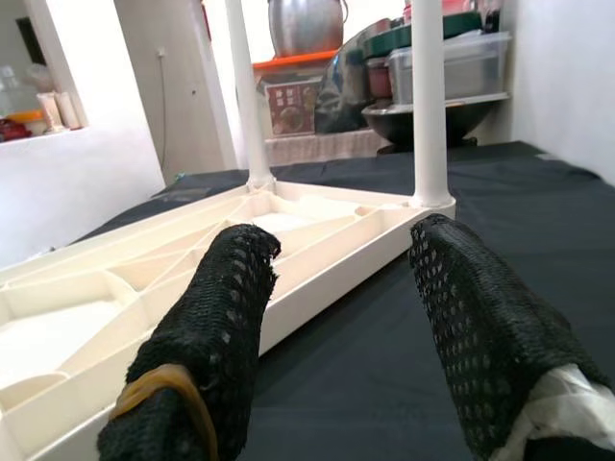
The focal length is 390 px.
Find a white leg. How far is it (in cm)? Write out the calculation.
Position in the image: (432, 194)
Endpoints: (413, 103), (444, 103)
Span in pixels = 444 - 413 = 31 px
Physical span ≈ 2.9 cm
Depth = focal length × physical span / span in pixels = 390 × 2.9 / 31 = 36.5 cm
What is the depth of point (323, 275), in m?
0.28
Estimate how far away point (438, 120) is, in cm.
37.5
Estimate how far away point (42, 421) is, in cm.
17.9
